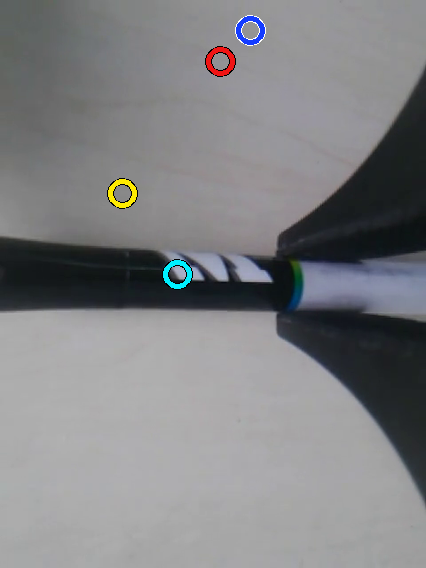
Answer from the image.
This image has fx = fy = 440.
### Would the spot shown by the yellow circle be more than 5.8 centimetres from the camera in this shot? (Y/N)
Y.

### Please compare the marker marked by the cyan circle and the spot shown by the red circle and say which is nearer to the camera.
The marker marked by the cyan circle is nearer the lens.

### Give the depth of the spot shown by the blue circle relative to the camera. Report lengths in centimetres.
11.8 centimetres.

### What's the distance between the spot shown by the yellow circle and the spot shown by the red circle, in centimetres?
They're about 4.4 centimetres apart.

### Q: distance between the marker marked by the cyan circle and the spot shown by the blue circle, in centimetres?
approx 7.4 centimetres

